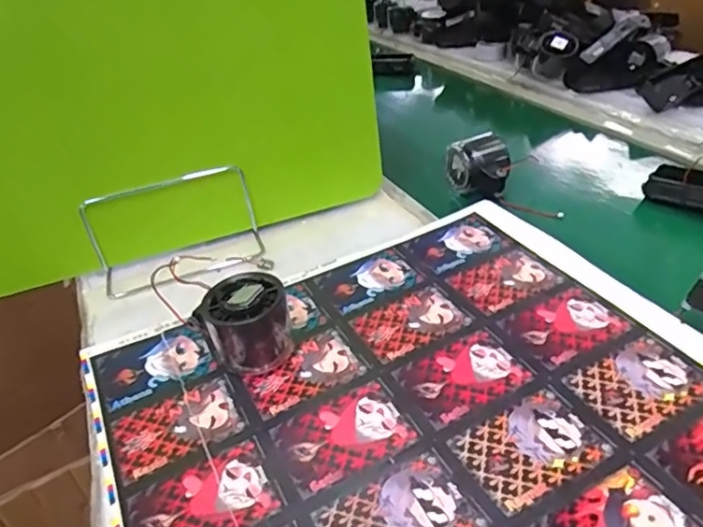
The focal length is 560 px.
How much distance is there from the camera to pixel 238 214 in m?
0.548

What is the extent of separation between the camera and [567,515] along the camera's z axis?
299 millimetres

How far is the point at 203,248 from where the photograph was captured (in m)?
0.559

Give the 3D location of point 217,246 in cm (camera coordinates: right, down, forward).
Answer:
(-13.4, -1.7, 56.2)

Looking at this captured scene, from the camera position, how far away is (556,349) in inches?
15.46

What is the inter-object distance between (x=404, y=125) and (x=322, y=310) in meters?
0.820

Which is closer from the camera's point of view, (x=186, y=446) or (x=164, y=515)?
(x=164, y=515)

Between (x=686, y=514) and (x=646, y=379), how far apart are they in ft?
0.306

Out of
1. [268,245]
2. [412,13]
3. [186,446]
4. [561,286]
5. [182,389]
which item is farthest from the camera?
[412,13]

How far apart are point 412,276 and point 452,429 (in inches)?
6.22

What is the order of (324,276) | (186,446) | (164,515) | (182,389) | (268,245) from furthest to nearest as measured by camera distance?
1. (268,245)
2. (324,276)
3. (182,389)
4. (186,446)
5. (164,515)

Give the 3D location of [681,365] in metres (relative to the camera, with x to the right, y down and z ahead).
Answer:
(0.219, 0.068, 0.372)

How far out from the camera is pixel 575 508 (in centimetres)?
30.2

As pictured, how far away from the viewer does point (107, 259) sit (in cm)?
54.1

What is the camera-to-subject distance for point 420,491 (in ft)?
1.045

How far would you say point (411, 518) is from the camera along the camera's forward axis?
30.7cm

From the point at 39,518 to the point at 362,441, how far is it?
48.8 cm

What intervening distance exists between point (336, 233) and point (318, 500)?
28.6 cm

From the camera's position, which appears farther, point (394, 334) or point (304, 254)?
point (304, 254)

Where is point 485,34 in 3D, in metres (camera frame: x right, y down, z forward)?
(0.237, -0.406, 0.996)

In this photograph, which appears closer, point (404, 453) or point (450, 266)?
point (404, 453)

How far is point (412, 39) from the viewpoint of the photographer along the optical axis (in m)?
1.140

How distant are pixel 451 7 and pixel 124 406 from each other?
3.109 feet
